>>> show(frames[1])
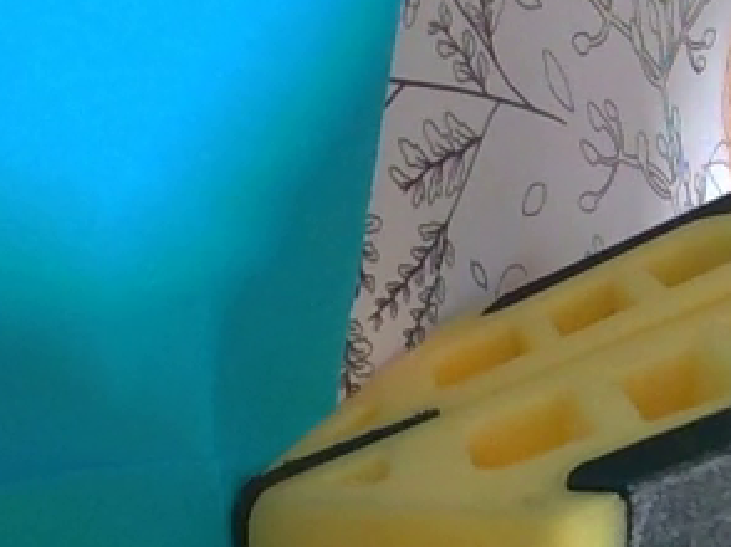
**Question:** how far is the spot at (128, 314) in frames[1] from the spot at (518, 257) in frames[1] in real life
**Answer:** 68 millimetres

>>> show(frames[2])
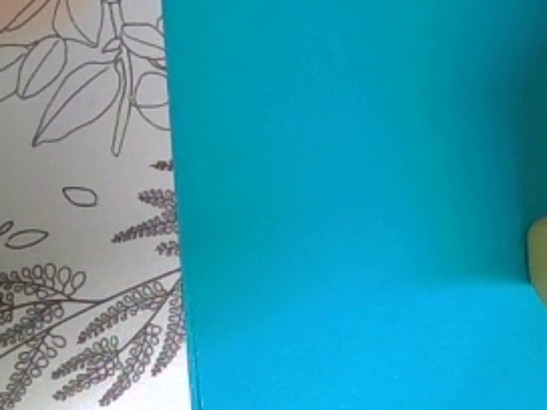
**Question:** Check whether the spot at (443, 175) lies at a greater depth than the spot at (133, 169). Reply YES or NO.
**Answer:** YES

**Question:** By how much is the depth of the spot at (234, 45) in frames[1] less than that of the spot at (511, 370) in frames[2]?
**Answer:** 73 millimetres

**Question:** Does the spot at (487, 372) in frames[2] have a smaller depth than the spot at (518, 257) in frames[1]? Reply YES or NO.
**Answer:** NO

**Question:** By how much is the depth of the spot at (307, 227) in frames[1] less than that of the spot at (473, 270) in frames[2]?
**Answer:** 60 millimetres

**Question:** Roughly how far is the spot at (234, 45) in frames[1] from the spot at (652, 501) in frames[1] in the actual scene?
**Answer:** 53 millimetres

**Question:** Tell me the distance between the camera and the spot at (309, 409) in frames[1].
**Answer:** 103 millimetres

